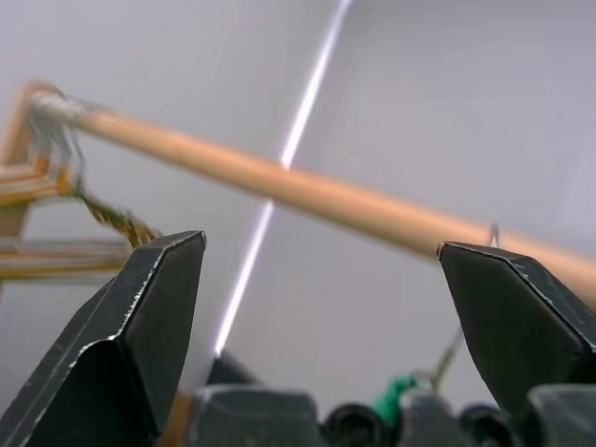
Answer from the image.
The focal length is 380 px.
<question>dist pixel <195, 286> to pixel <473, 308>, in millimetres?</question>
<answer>Approx. 68 millimetres</answer>
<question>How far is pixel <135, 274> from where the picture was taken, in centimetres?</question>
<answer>Approx. 7.0 centimetres</answer>
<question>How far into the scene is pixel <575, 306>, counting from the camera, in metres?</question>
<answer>Approx. 0.066 metres</answer>
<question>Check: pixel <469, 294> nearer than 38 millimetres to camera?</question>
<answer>No</answer>
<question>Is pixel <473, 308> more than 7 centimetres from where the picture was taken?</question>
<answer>Yes</answer>
